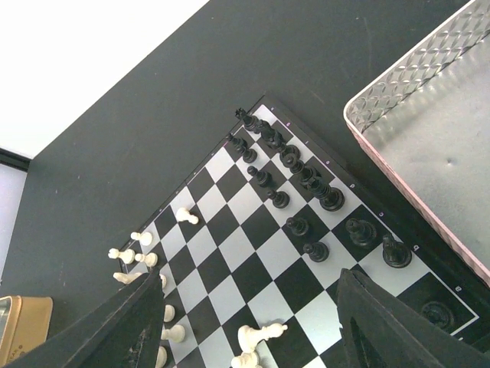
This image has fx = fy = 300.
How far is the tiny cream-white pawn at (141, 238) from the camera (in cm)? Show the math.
Real size ≈ 2.3 cm
Edge pixels: (132, 238), (151, 238)
Size in pixels = 151 − 132 = 19 px
Depth = focal length × real size / size in pixels = 300 × 2.3 / 19 = 36.3 cm
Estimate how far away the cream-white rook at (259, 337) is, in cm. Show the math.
Real size ≈ 3.2 cm
Edge pixels: (238, 339), (279, 336)
Size in pixels = √((279 − 238)² + (339 − 336)²) = 41 px
Depth = focal length × real size / size in pixels = 300 × 3.2 / 41 = 23.4 cm
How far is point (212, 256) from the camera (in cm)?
29.4
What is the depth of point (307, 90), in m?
0.318
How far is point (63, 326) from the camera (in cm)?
43.5
